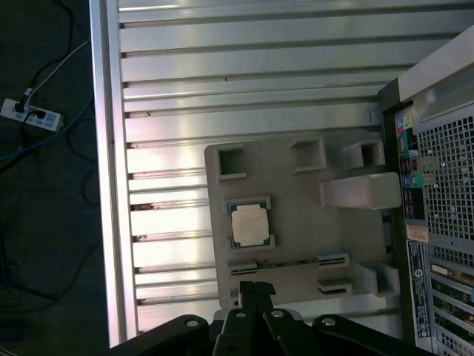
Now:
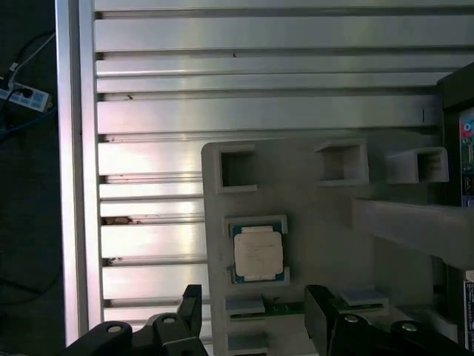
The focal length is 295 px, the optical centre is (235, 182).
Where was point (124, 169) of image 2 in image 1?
[146, 168]
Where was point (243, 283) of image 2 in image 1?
[239, 248]
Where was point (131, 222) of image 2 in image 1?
[153, 208]
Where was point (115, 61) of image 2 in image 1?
[137, 88]
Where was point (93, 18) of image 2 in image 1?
[120, 57]
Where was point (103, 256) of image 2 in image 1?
[133, 234]
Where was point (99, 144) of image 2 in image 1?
[127, 150]
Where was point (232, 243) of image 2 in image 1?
[230, 218]
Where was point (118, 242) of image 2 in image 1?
[143, 223]
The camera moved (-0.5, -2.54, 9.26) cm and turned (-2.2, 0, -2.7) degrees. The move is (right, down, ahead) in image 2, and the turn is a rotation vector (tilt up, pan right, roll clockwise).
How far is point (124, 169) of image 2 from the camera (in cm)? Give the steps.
Same point in image 1: (146, 168)
Lens distortion: small
Corrected for the turn = (146, 168) rotated by (2.2, 0, 2.7) degrees = (147, 152)
Disparity in x = 147 - 124 = 23 px
Pixels from centre = 147 - 235 = -88 px
Depth = (focal length * move right - pixels from centre * move ahead) / disparity = (295 * (-0.5) - (-88) * 9.26) / 23 = (-147.5 - (-814.88)) / 23 = 667.38 / 23 = 29.0 cm
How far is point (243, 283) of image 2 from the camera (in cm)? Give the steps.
Same point in image 1: (239, 248)
Lens distortion: small
Corrected for the turn = (239, 248) rotated by (2.2, 0, 2.7) degrees = (236, 236)
Disparity in y = 236 - 283 = -47 px
Pixels from centre = 236 - 182 = 54 px
Depth = (focal length * move down - pixels from centre * move ahead) / disparity = (295 * (-2.54) - 54 * 9.26) / (-47) = (-749.3 - 500.04) / (-47) = -1249.34 / (-47) = 26.6 cm
